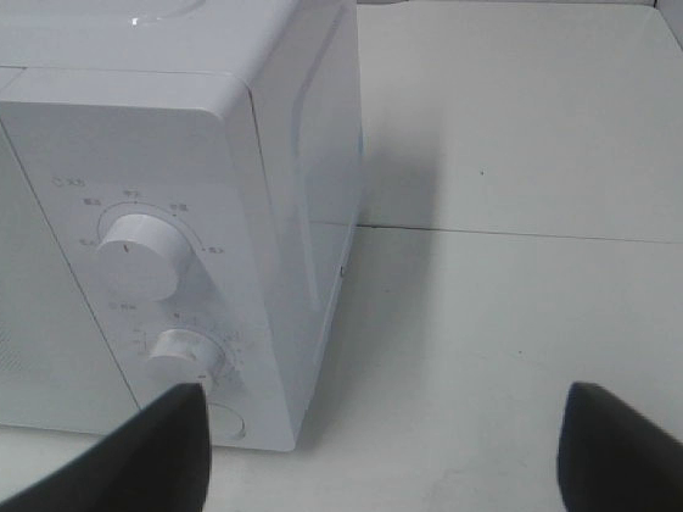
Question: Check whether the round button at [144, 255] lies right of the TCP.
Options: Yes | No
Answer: No

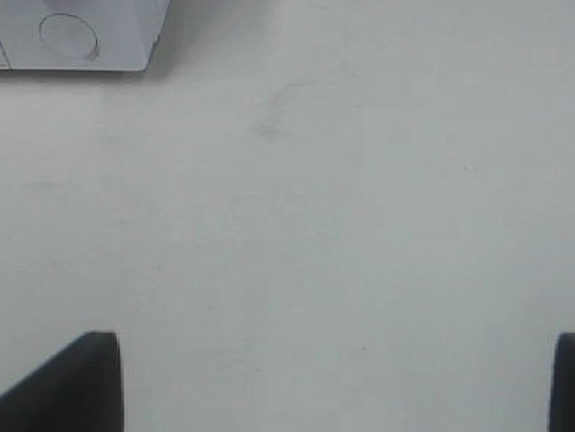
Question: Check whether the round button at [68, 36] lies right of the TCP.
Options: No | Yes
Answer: No

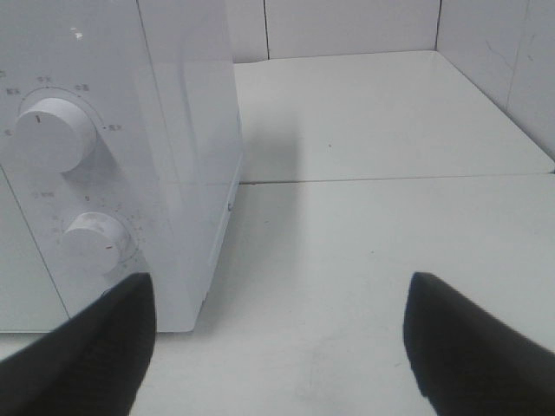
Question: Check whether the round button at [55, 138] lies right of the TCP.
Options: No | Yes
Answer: No

